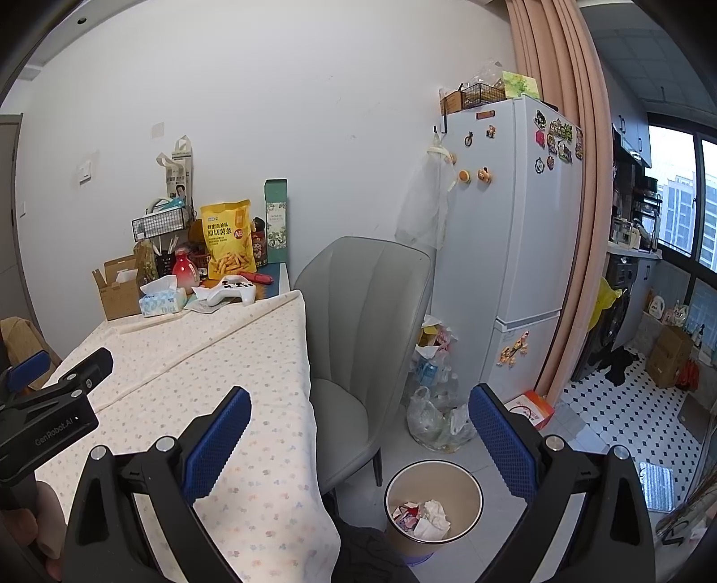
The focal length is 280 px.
Camera-to-grey chair @ <368, 340> range? (Unit: m) Format: JSON

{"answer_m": 0.758}

Camera-to-plastic bag @ <436, 422> range? (Unit: m) Format: JSON

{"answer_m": 1.063}

Camera-to-red-and-white wrapper @ <408, 518> range? (Unit: m) Format: JSON

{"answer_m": 0.640}

Camera-to-spot at <274, 224> range? (Unit: m) Format: JSON

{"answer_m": 1.057}

